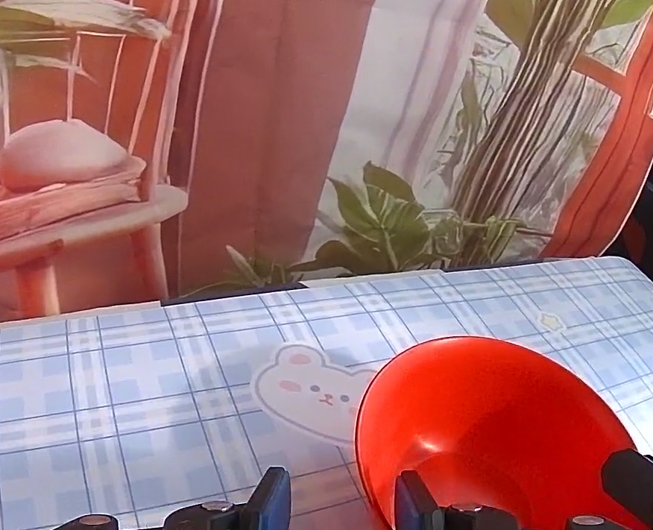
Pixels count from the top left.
- distance the point at (267, 98) to the point at (415, 190) (millimetres): 174
- the point at (144, 235) vs the point at (143, 517) depth delta (millimetres): 239
- depth to the point at (53, 370) (millimetres): 221
